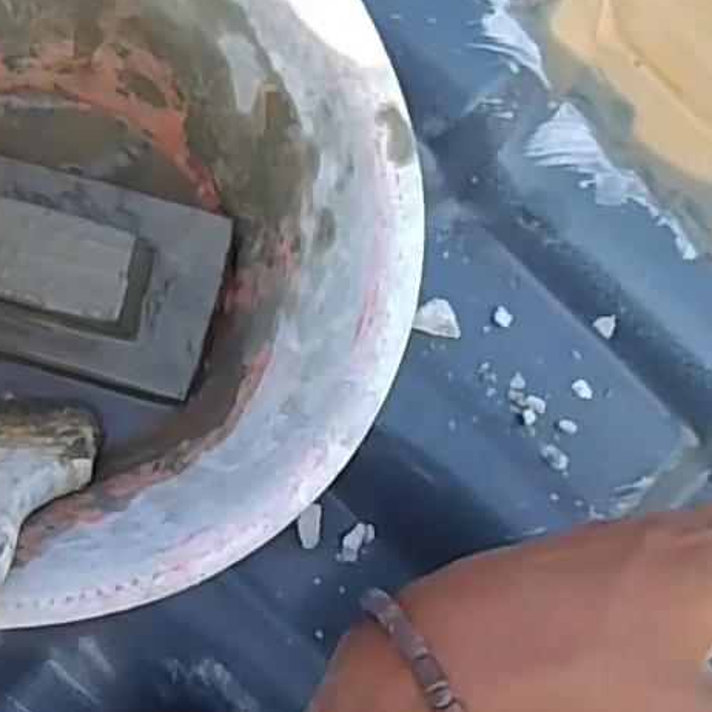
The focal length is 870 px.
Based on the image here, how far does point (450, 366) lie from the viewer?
1.570ft

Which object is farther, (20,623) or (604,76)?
(604,76)

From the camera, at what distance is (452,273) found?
486 millimetres

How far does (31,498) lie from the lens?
0.269 meters

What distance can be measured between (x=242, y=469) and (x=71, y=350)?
0.117 m

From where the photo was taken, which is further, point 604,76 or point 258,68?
point 604,76

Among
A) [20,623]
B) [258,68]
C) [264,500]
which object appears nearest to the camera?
[20,623]

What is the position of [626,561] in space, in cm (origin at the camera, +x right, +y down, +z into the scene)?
(7.6, 6.0, 25.9)

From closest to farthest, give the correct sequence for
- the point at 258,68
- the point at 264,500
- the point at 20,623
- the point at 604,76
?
the point at 20,623
the point at 264,500
the point at 258,68
the point at 604,76

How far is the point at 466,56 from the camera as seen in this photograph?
0.448 metres

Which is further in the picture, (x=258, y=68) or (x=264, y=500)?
(x=258, y=68)

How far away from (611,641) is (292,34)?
0.202 meters

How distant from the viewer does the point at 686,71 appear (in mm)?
517

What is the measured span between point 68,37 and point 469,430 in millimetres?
272

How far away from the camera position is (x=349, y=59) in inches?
10.41

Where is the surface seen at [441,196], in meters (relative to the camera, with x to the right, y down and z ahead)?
(0.042, -0.084, 0.478)

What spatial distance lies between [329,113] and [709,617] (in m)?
0.186

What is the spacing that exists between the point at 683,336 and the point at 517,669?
30.4 centimetres

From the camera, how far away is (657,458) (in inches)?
20.25

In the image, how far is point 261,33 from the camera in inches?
11.33

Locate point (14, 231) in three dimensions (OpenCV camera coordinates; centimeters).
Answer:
(-12.6, -4.5, 30.6)

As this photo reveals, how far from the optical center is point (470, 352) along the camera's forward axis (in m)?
0.485

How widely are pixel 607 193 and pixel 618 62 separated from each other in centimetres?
9.0
